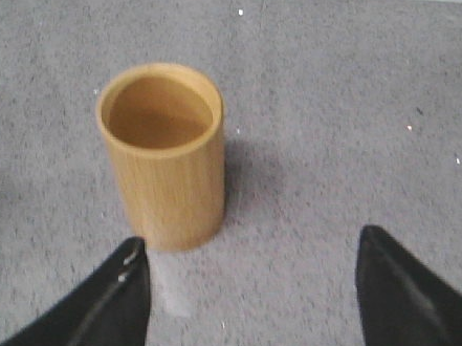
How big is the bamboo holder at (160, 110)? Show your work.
True span ≈ 14.2 cm
Edges: (160, 63), (160, 250)
Span in pixels = 250 - 63 = 187 px
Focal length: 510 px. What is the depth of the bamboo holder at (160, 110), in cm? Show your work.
Distance from the camera = focal length · true span / span in pixels = 510 · 14.2 / 187 = 38.7 cm
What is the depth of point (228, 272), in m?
0.39
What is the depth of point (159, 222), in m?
0.36
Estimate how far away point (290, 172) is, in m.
0.46
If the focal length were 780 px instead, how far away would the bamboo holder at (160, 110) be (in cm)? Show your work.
Distance from the camera = focal length · true span / span in pixels = 780 · 14.2 / 187 = 59.2 cm
